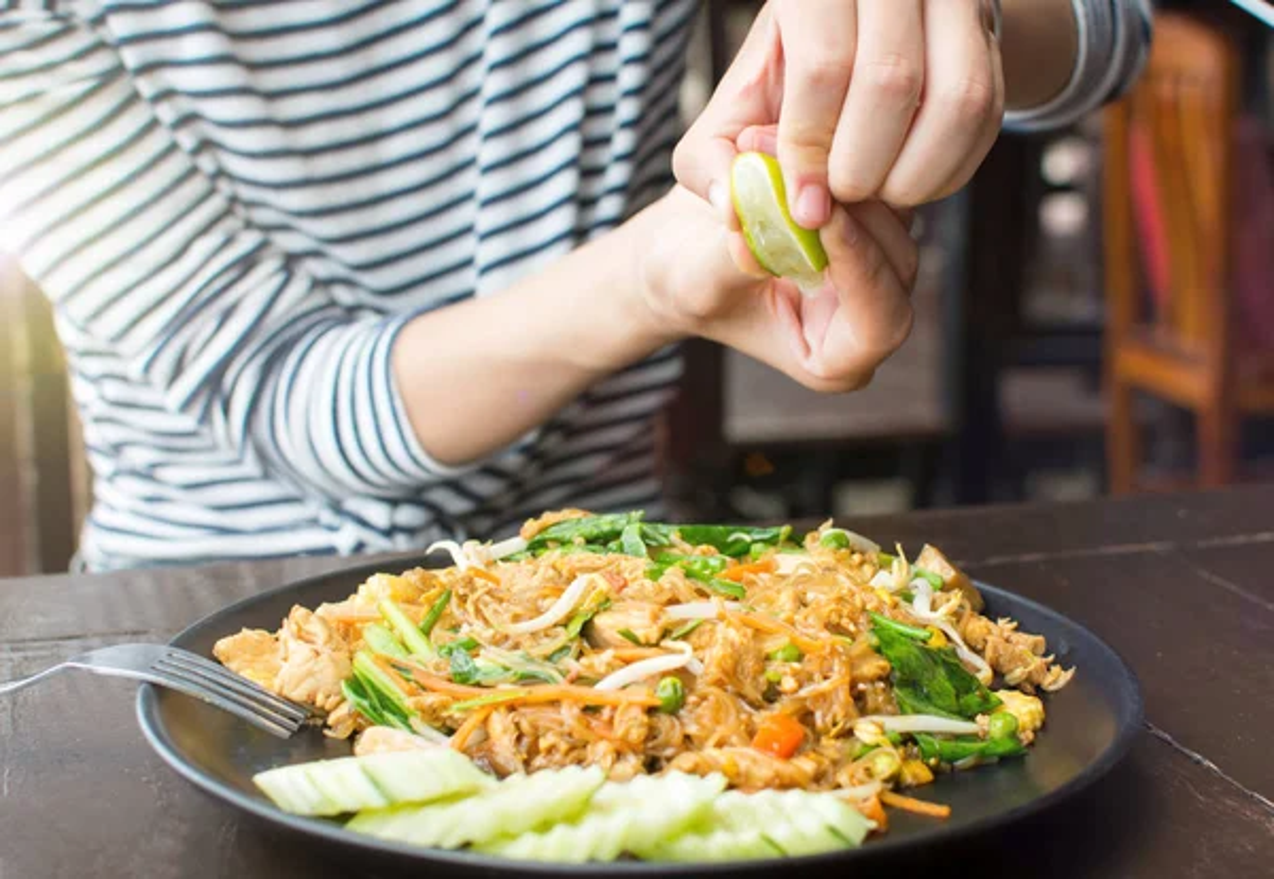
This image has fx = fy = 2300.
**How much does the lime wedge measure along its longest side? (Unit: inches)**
about 2 in

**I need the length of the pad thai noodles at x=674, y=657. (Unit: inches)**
about 9 in

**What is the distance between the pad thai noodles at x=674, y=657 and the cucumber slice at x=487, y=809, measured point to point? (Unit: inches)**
about 4 in

